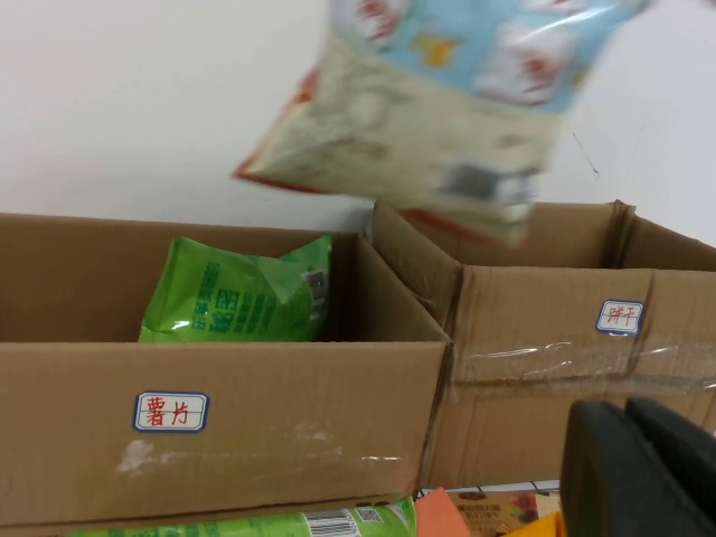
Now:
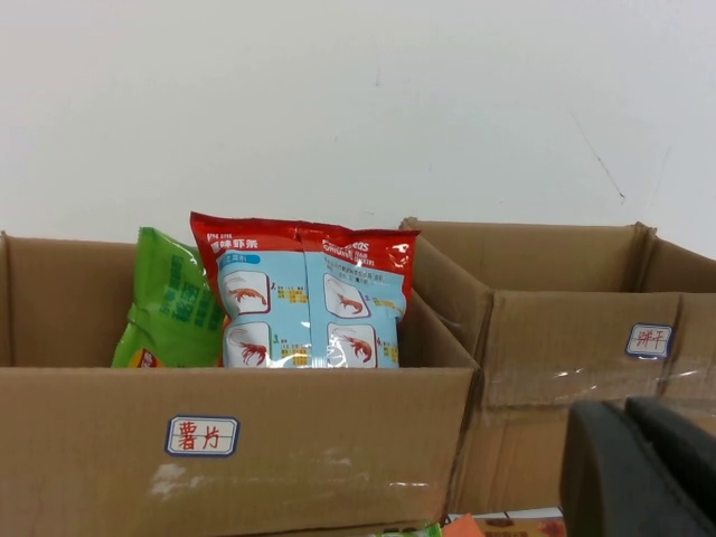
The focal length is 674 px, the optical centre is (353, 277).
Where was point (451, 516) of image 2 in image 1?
[424, 490]
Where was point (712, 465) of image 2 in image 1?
on the gripper
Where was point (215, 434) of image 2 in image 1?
[184, 410]
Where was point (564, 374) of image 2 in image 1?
[534, 349]
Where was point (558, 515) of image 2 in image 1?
[530, 489]
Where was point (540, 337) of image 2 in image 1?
[512, 312]
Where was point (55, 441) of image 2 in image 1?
[20, 417]
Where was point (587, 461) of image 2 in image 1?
on the gripper
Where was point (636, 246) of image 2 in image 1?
[614, 224]
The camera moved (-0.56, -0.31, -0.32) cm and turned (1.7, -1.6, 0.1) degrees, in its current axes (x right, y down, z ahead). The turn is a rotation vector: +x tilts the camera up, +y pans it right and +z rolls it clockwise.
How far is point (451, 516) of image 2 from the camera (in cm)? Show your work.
Same point in image 1: (424, 490)
Lens distortion: small
Corrected for the turn = (424, 490) rotated by (-1.7, 1.6, -0.1) degrees = (444, 513)
Disparity in x = 444 - 451 = -7 px, too small to triangulate
Depth ≈ 51.5 cm
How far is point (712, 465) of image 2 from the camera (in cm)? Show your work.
Same point in image 1: it moves with the camera, so can't triangulate
Depth ≈ 8.8 cm
